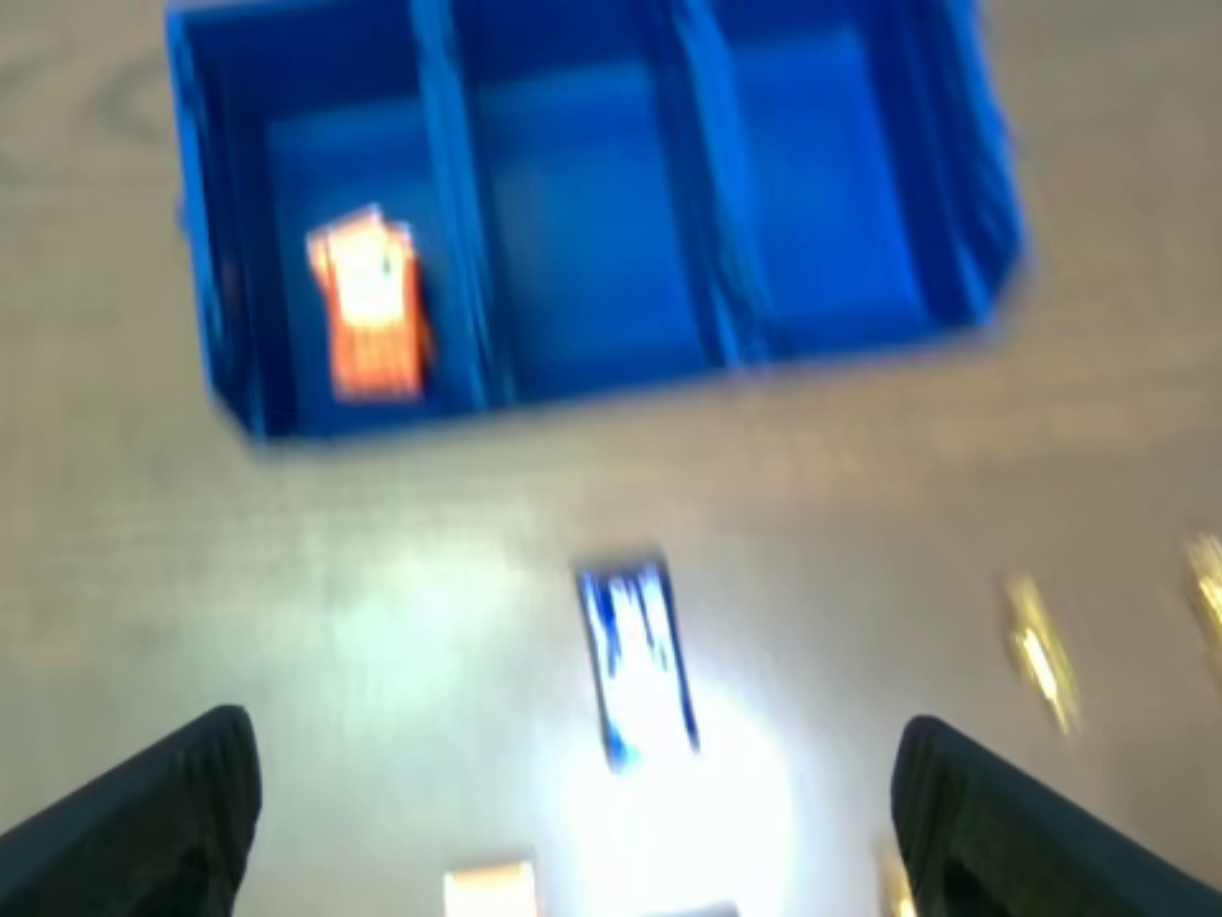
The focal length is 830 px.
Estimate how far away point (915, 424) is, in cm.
36.9
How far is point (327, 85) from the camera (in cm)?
35.6
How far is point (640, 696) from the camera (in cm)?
35.4
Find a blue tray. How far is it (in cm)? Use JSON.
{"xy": [833, 220], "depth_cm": 37.6}
